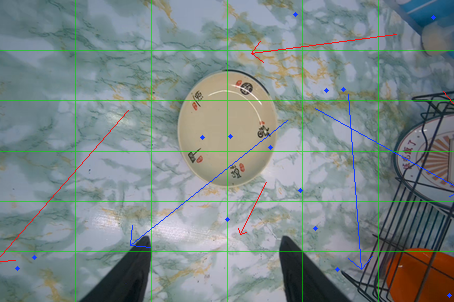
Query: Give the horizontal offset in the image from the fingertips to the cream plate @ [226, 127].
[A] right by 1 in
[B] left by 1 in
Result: [A] right by 1 in
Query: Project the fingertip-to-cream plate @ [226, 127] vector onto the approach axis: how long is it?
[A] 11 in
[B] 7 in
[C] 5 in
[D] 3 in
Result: [B] 7 in
